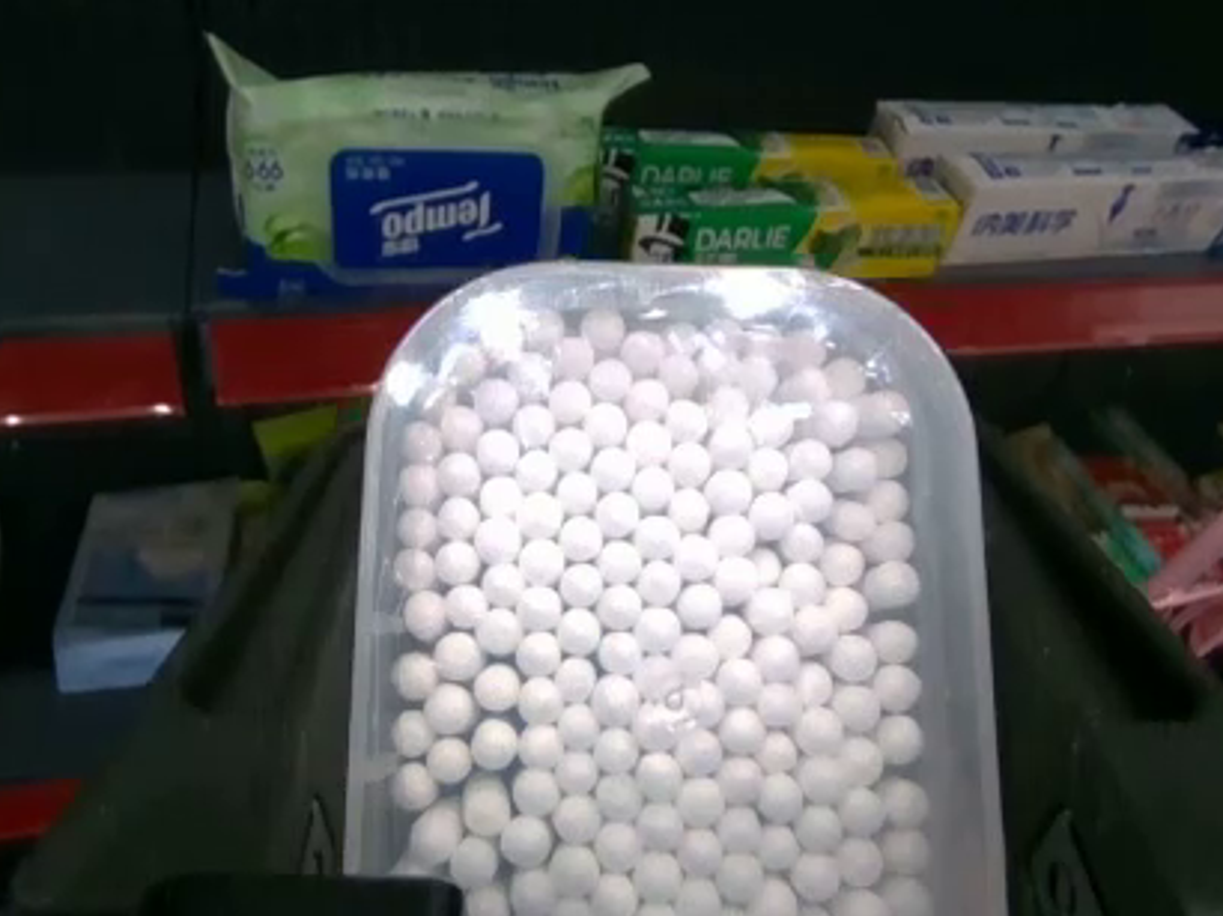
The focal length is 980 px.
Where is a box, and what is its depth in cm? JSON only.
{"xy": [1048, 204], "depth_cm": 55.2}
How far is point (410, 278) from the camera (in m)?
0.463
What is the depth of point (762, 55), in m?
0.769
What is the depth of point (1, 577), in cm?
81.9
